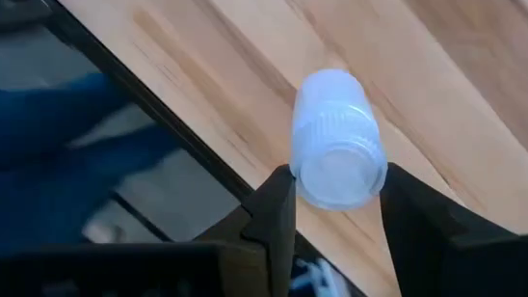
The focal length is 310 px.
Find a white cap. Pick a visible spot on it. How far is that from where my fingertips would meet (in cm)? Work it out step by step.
Where the fingertips would meet: at (338, 177), depth ≈ 10.9 cm
White cap: at (337, 162), depth ≈ 9.6 cm
Ahead = object depth - fingertip depth = 9.6 - 10.9 = -1.3 cm
Right of the fingertips ≈ -0.2 cm
Down from the fingertips ≈ -0.7 cm
Straight-line distance = √(ahead² + right² + down²) = √((-1.3)² + (-0.2)² + (-0.7)²) = 1.5 cm
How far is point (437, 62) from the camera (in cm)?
18.8
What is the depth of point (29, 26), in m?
0.223
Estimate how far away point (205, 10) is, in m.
0.210
